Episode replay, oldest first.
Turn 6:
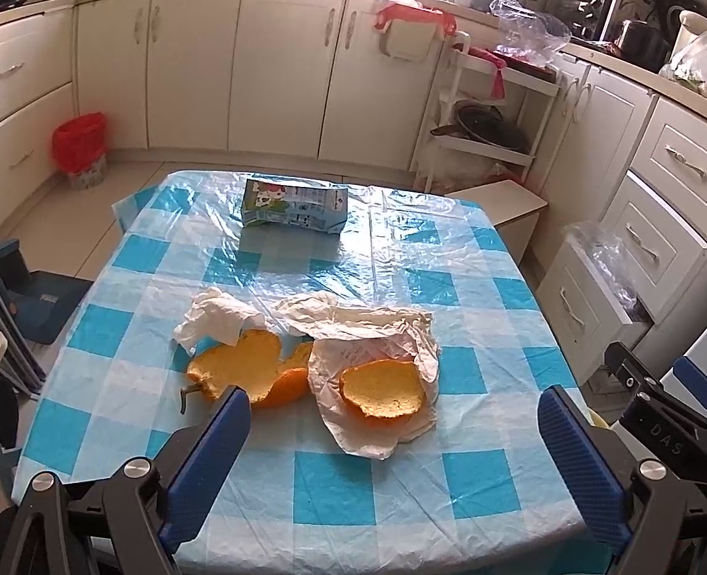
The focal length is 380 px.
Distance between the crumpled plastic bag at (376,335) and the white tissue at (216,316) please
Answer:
Approx. 13.1 cm.
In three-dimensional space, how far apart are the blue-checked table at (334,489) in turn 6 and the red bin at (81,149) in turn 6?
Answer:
Approx. 149.3 cm.
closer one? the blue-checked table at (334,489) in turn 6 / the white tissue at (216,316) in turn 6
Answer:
The blue-checked table.
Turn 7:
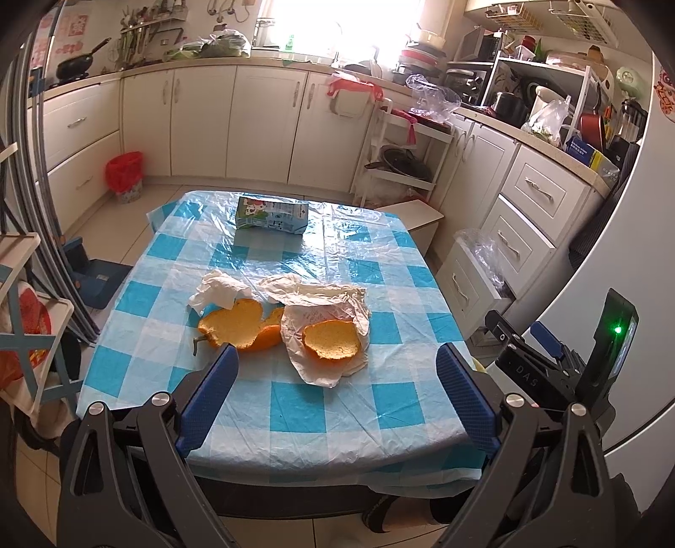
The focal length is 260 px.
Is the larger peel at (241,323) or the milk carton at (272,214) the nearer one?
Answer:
The larger peel.
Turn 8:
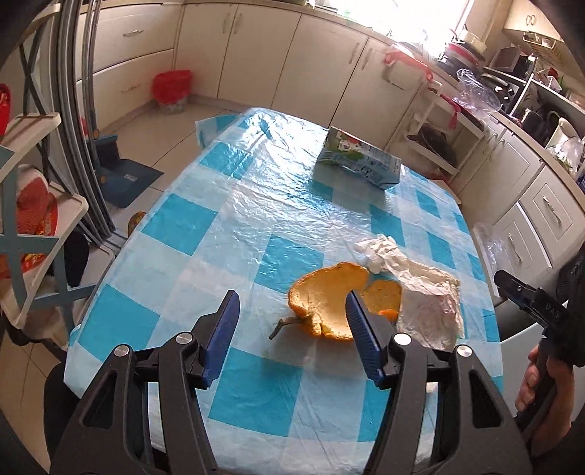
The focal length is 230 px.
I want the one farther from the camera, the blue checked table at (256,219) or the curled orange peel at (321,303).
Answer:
The blue checked table.
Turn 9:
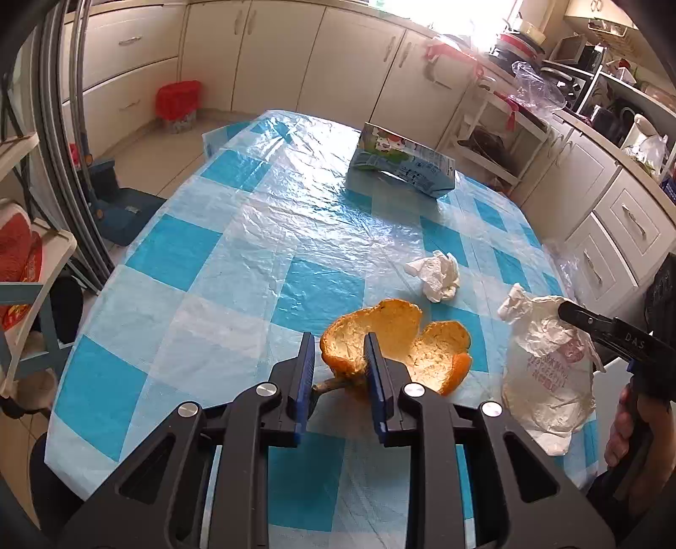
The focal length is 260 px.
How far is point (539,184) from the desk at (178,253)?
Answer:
Approx. 125.3 cm.
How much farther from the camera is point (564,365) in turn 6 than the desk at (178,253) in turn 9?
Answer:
19.2 cm.
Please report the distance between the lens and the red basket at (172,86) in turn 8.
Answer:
Approx. 93.1 cm.
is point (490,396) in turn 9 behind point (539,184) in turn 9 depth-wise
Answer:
No.
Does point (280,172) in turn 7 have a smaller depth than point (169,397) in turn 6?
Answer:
No.
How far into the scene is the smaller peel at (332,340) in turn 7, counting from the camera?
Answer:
Approx. 29.0 cm.
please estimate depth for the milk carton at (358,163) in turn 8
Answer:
Approx. 29.9 cm.
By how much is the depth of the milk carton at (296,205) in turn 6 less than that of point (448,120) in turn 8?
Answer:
46.5 cm.
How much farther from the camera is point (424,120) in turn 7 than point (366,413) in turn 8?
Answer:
86.6 cm.
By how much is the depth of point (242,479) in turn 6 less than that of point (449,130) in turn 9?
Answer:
82.4 cm.
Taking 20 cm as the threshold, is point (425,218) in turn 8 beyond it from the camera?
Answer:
Yes.
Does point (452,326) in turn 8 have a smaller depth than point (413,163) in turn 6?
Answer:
Yes.
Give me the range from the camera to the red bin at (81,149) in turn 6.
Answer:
Approx. 109.7 cm.
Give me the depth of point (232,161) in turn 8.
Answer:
Approx. 26.5 cm.
